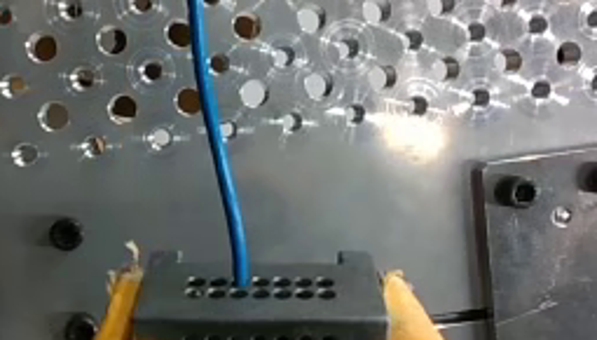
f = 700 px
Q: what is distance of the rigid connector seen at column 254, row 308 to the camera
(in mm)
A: 112 mm
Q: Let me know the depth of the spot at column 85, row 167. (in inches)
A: 8.1 in
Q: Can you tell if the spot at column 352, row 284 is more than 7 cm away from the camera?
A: yes
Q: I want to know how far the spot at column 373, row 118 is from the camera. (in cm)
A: 22.2 cm
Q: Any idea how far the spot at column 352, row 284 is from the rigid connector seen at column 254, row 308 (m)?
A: 0.018 m
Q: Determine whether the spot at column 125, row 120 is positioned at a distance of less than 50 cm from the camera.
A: yes
